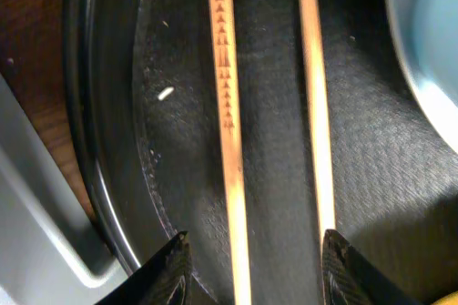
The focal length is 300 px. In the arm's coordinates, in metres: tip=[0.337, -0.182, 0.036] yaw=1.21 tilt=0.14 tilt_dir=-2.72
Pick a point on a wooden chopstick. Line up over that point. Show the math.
Wooden chopstick: at (233, 208)
Where the gripper would land: (266, 183)
Gap right in the picture ≈ -0.014 m
Gap up in the picture ≈ -0.008 m
Picture right, in the arm's axes = (cos(yaw), sin(yaw)) = (cos(1.21), sin(1.21)) = (0.353, 0.936)
Picture up, in the arm's axes = (-sin(yaw), cos(yaw)) = (-0.936, 0.353)
Move = gap right × picture right + gap up × picture up = -0.014 × (0.353, 0.936) + (-0.008) × (-0.936, 0.353) = (0.003, -0.016) m
Goal = tip + move = (0.337, -0.182) + (0.003, -0.016) = (0.340, -0.198) m
Length of the move = √(0.003² + (-0.016)²) = 0.016 m
Lined up already (within 0.02 m)? 0.016 < 0.02, so yes
